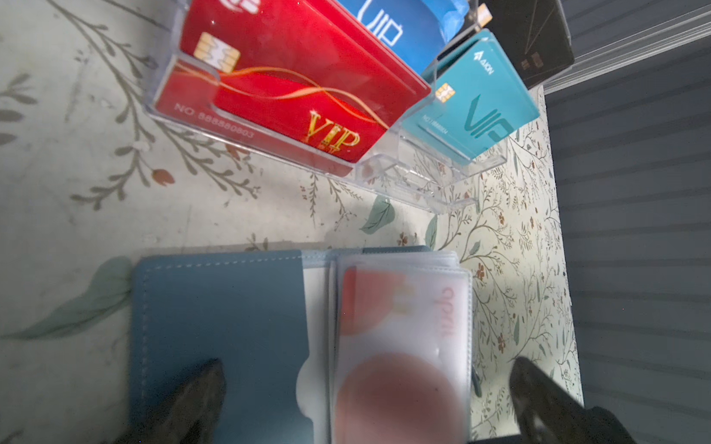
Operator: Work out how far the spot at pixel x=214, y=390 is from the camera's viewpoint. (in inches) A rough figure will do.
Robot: Roughly 4 in
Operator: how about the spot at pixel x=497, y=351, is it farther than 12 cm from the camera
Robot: Yes
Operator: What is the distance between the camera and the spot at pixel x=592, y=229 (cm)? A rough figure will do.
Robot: Roughly 58 cm
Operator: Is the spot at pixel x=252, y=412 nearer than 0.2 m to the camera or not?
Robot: Yes
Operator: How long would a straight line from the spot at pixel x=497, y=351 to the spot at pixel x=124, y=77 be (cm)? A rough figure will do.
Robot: Roughly 33 cm
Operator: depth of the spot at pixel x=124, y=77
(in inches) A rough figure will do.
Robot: Roughly 4 in
